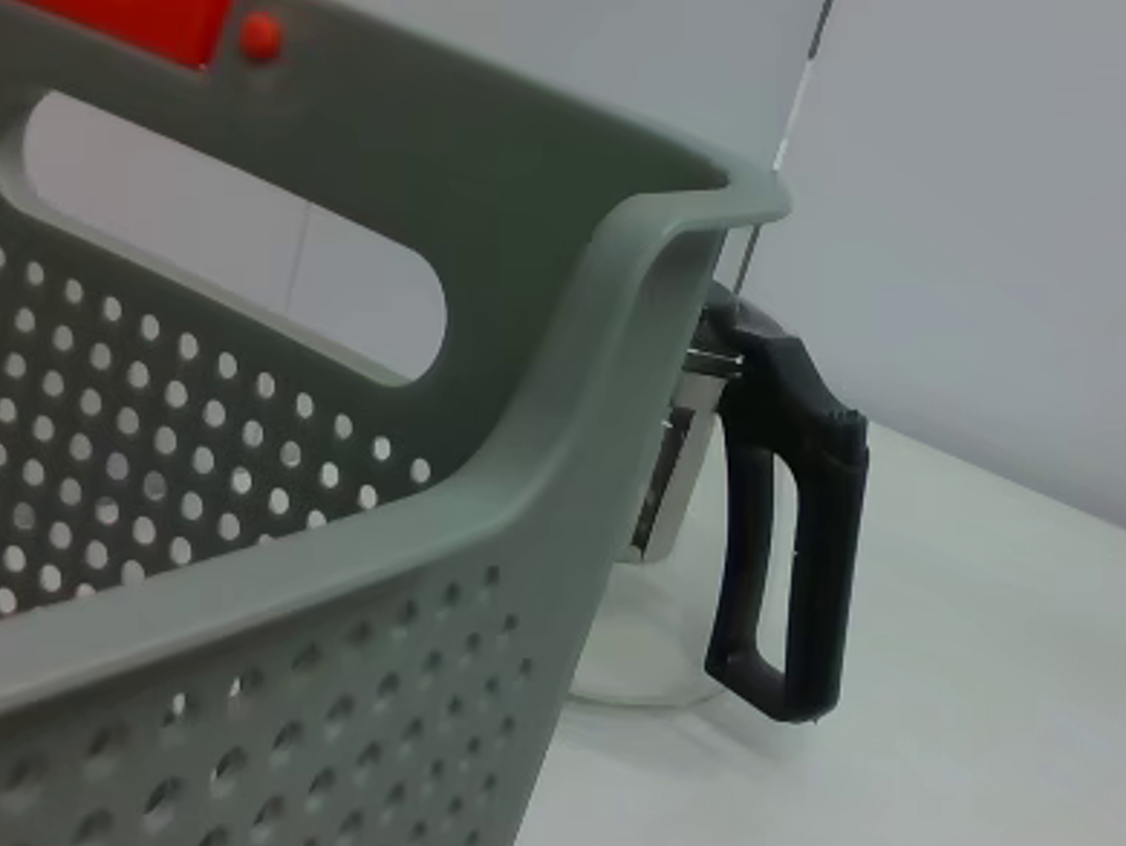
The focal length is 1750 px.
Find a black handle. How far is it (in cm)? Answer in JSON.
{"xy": [778, 408], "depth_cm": 48.1}
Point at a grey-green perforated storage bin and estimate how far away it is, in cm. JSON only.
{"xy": [174, 625], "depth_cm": 16.1}
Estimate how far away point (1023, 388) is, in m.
0.875
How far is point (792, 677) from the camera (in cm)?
49.5
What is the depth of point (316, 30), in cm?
32.4
